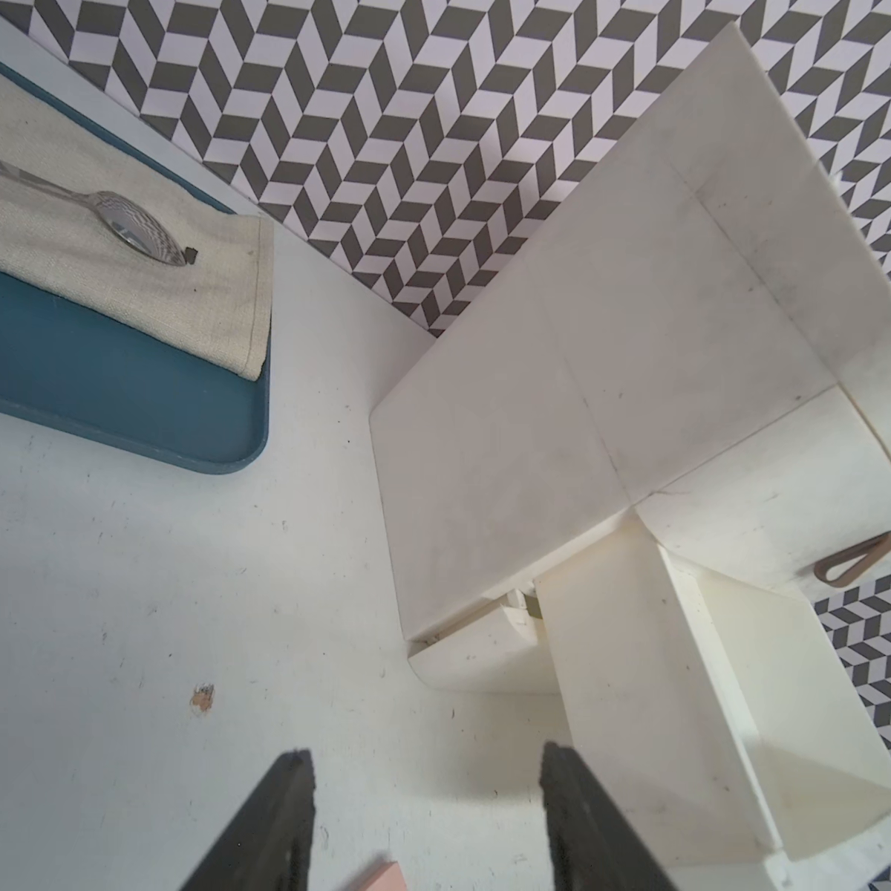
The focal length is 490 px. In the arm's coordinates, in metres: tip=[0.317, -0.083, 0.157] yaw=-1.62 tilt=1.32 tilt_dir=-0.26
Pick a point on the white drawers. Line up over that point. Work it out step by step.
White drawers: pixel (654, 347)
Spot straight below the gripper: (152, 867)
Gap right in the picture ~ 0.092 m
Gap up in the picture ~ 0.160 m
Picture right, in the arm's axes = (cos(yaw), sin(yaw)) = (cos(-1.62), sin(-1.62)) = (-0.049, -0.999)
Picture up, in the arm's axes = (-sin(yaw), cos(yaw)) = (0.999, -0.049)
Move = gap right * picture right + gap up * picture up = 0.092 * (-0.049, -0.999) + 0.160 * (0.999, -0.049) = (0.155, -0.100) m
Goal = tip + move = (0.317, -0.083) + (0.155, -0.100) = (0.472, -0.183) m
Length of the move = sqrt(0.155**2 + (-0.100)**2) = 0.184 m
Lined up before moving (within 0.02 m)? 0.184 >= 0.02, so no
